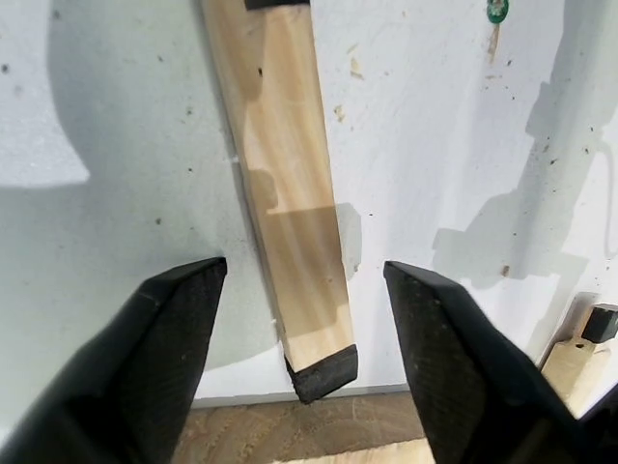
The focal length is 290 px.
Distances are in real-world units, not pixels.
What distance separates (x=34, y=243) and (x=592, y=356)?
289 millimetres

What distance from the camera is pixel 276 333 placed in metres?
0.117

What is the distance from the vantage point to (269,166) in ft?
0.281

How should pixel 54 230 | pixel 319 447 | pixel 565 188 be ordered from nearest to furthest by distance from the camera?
pixel 54 230, pixel 319 447, pixel 565 188

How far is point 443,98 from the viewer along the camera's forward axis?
114mm

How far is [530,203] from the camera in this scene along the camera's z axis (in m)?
0.151

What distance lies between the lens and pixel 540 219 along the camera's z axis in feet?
0.516

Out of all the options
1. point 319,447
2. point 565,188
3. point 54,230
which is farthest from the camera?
point 565,188

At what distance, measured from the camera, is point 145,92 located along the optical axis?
79 mm

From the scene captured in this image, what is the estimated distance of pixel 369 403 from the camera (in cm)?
13.9

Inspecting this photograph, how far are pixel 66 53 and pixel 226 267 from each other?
0.071 metres

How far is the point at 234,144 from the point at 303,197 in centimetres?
2.7

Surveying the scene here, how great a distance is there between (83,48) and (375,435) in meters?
0.163

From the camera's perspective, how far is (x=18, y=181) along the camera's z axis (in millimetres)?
75

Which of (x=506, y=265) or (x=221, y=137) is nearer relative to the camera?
(x=221, y=137)

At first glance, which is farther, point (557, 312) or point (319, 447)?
point (557, 312)

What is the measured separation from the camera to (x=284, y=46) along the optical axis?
0.077 metres

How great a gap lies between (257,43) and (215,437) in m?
0.129

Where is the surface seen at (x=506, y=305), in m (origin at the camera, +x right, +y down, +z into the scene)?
(0.114, 0.033, 0.168)

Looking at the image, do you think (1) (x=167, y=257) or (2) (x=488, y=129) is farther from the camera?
(2) (x=488, y=129)

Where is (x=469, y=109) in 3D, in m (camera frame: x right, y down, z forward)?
(0.067, -0.057, 0.120)

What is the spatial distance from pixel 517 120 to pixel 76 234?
0.175 meters

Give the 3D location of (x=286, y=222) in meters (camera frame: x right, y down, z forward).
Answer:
(-0.007, -0.008, 0.093)
